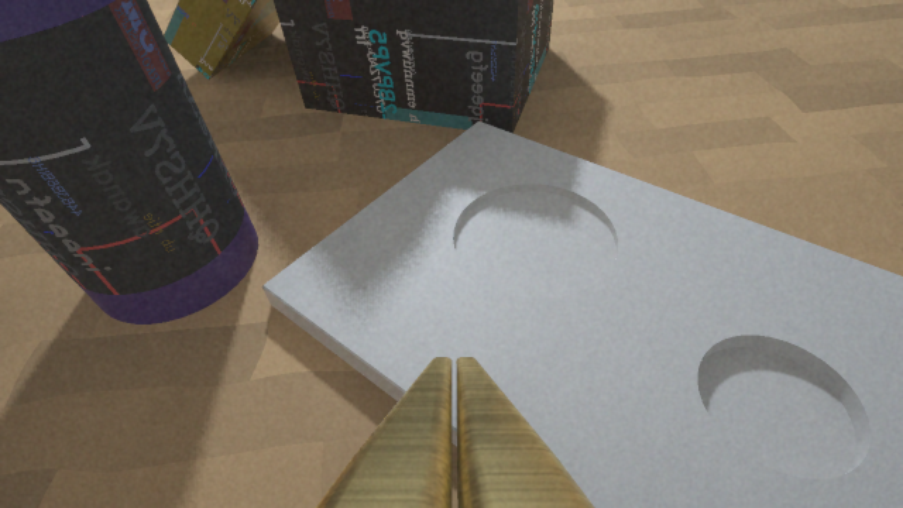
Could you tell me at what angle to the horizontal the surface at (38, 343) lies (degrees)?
approx. 0 deg
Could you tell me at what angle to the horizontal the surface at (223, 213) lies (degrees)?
approx. 90 deg
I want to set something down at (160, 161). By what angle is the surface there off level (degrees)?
approx. 90 deg
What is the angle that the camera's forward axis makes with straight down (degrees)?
approx. 44 deg
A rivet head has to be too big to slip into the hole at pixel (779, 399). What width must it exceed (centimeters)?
approx. 3.6 centimeters
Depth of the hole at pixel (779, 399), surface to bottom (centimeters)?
approx. 0.6 centimeters
